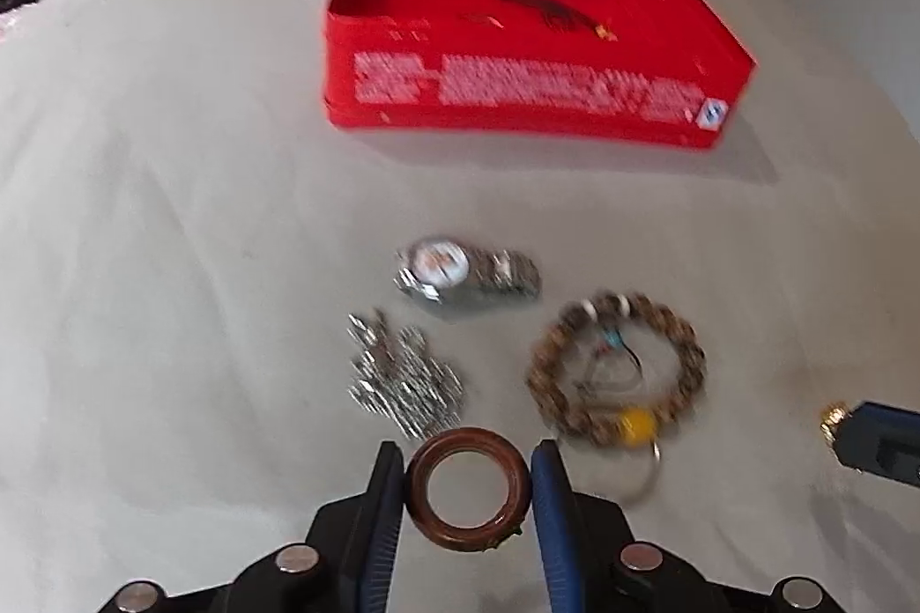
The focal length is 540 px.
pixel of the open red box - column 521, row 88
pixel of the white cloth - column 71, row 247
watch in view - Yes.
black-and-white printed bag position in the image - Not in the image.
